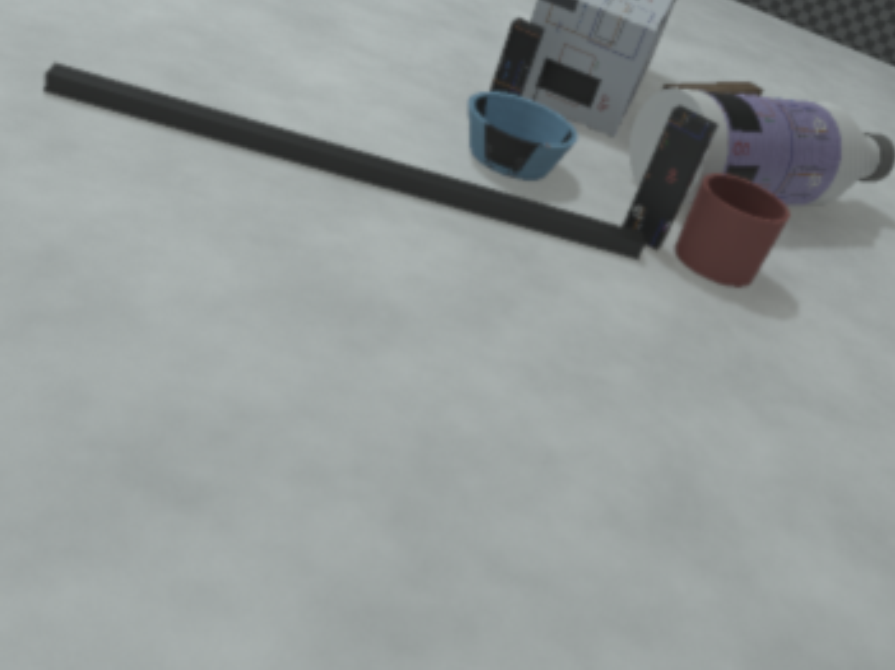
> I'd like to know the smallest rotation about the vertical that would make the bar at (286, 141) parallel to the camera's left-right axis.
2°
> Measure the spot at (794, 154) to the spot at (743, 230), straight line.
10.3 centimetres
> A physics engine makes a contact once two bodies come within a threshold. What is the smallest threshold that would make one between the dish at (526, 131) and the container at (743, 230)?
6.9 centimetres
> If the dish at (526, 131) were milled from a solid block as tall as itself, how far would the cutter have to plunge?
2.2 centimetres
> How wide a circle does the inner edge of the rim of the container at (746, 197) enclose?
4.2 centimetres
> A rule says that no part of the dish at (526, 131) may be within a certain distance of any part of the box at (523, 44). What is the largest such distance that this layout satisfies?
3.3 centimetres
